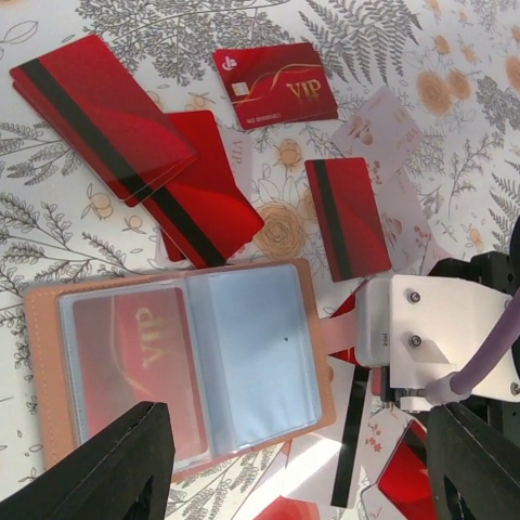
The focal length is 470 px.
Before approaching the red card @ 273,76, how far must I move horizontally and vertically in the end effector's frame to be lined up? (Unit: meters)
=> 0.019 m left and 0.049 m up.
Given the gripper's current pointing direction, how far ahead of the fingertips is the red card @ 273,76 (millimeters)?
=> 270 mm.
